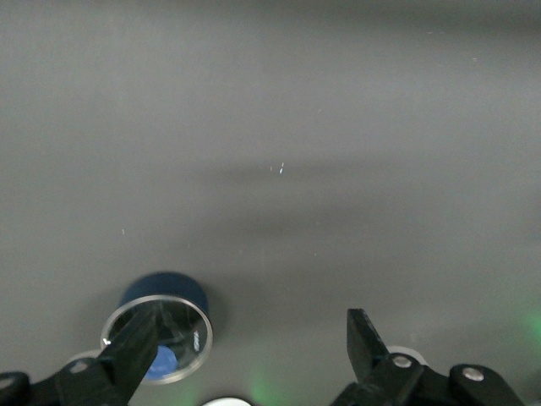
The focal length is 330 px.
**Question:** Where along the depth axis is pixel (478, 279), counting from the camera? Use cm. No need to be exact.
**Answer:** 77 cm

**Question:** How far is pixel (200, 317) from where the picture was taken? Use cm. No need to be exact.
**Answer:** 56 cm

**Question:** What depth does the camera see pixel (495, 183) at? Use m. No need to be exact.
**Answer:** 0.69 m

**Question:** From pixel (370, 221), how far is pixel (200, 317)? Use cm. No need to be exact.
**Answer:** 37 cm

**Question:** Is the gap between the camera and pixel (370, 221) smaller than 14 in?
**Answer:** Nope

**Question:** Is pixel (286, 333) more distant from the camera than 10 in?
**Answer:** Yep

